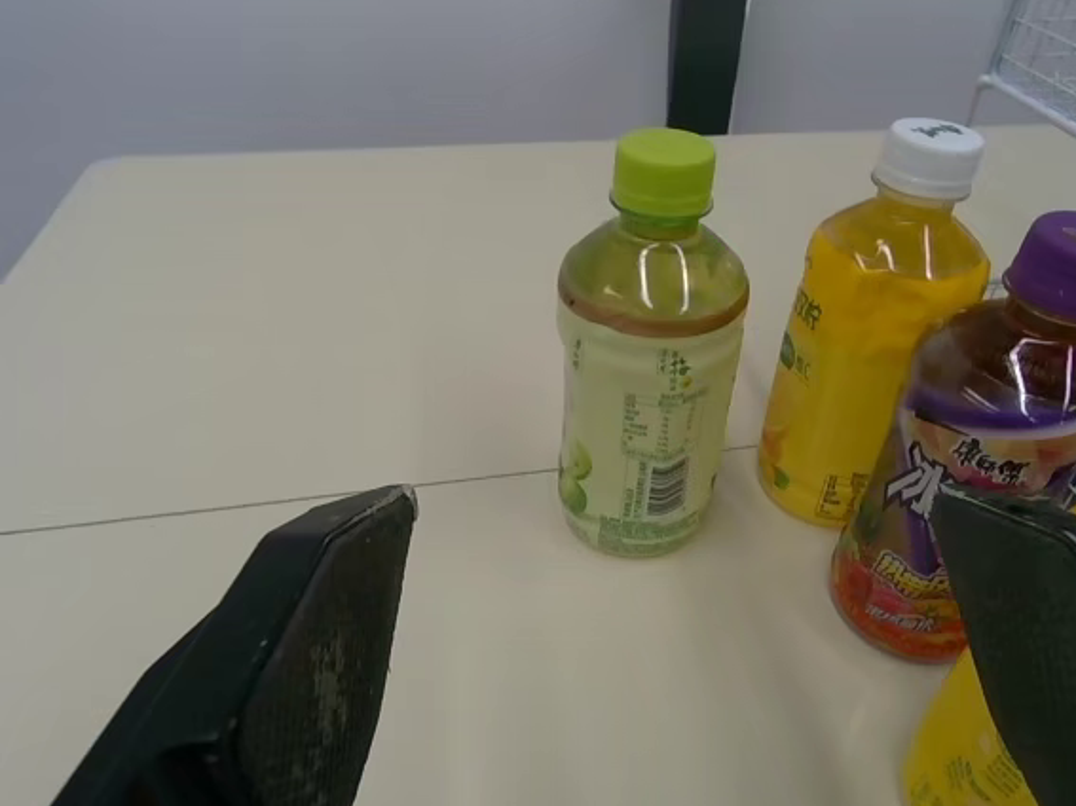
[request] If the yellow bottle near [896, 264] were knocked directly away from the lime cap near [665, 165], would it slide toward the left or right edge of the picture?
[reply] right
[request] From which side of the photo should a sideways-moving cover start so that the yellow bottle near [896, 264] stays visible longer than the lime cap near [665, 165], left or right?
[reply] left
